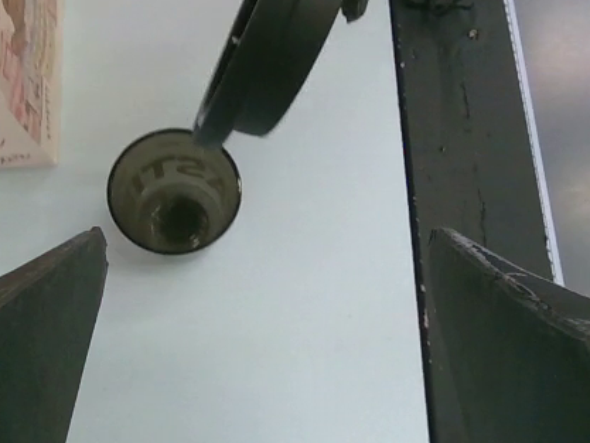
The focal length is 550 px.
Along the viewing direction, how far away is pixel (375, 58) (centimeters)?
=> approx. 52.4 centimeters
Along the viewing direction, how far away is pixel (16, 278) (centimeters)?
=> approx. 10.9 centimeters
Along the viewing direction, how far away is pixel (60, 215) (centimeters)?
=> approx. 44.0 centimeters
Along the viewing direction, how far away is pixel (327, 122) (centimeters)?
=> approx. 49.9 centimeters
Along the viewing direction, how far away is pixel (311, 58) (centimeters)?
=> approx. 15.0 centimeters
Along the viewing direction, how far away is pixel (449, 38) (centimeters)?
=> approx. 53.9 centimeters
